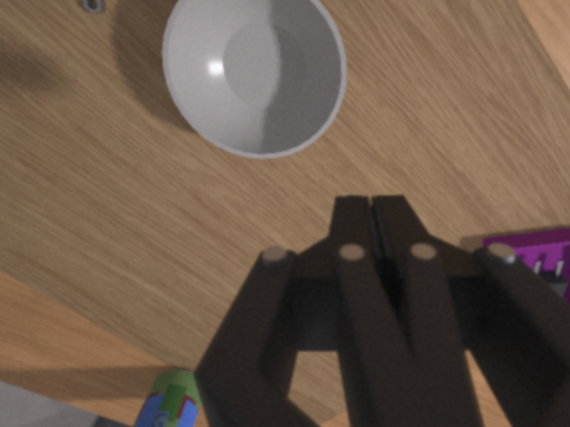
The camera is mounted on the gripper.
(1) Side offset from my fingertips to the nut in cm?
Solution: 15.6 centimetres left to line up with the nut.
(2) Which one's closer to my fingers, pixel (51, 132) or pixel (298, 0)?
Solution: Pixel (298, 0) is the closer one.
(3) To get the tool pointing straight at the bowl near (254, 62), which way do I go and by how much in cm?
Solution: Approximately 6.1 centimetres left and 3.7 centimetres up.
